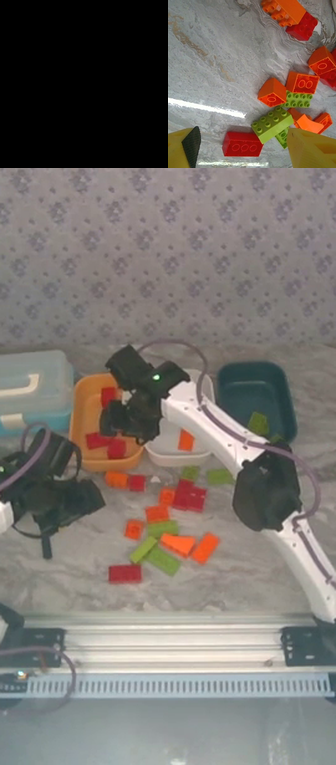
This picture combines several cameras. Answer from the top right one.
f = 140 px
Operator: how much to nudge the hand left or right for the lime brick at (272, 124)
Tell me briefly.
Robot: 4.8 centimetres to the right, roughly.
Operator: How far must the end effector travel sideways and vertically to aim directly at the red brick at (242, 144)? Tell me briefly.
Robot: Just 0.1 centimetres to the right and 11.0 centimetres down.
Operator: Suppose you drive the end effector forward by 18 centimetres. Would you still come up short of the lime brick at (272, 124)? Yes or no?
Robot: no
